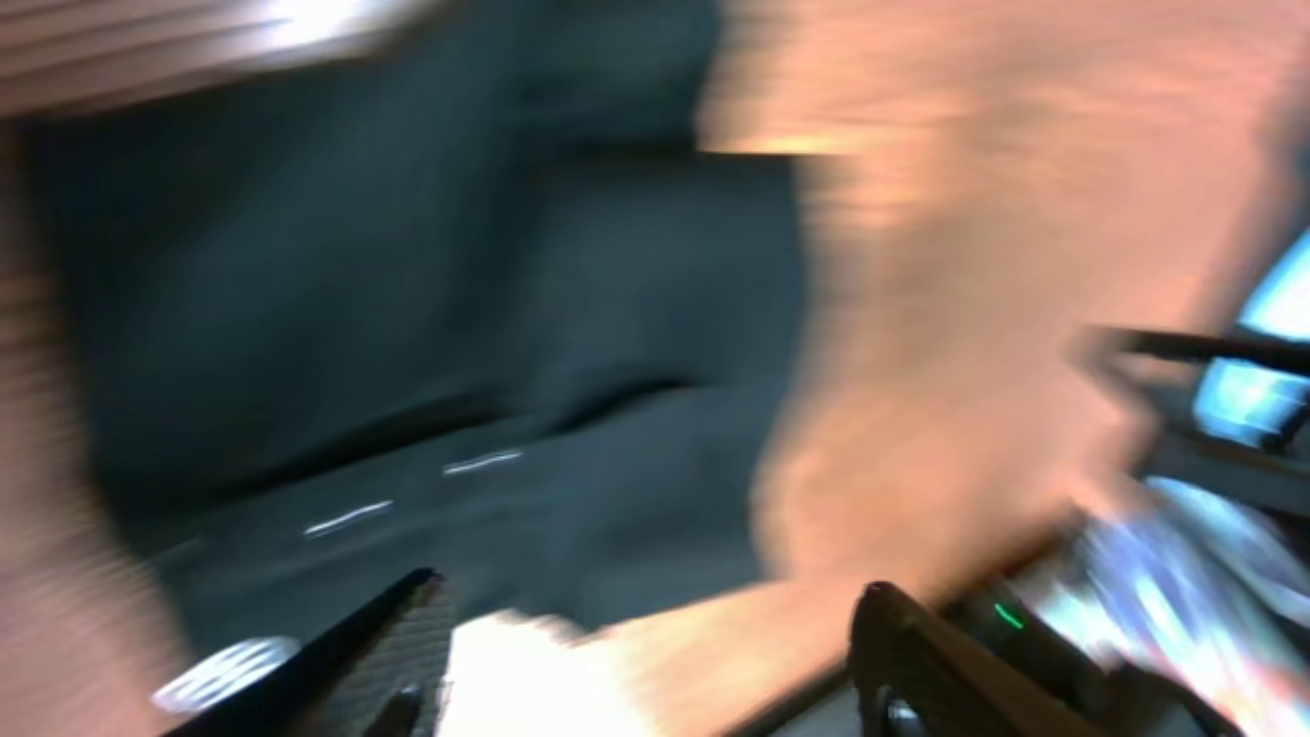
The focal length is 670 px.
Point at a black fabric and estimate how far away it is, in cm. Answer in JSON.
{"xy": [420, 265], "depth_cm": 20.2}
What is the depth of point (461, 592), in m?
0.27
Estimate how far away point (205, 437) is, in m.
0.19
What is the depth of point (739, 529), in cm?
34.2
